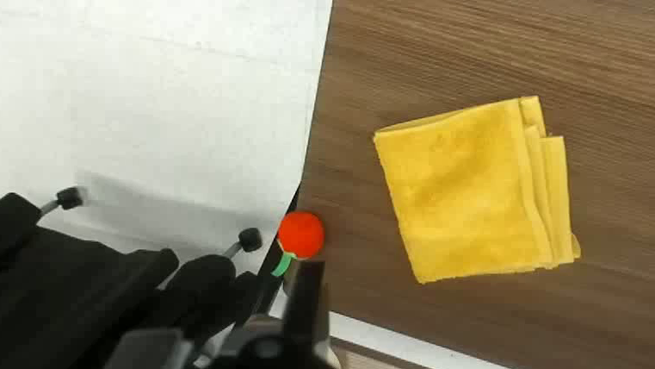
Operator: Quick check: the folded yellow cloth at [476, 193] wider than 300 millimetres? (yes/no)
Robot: no
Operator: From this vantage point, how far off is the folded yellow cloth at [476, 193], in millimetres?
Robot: Approximately 669 millimetres.
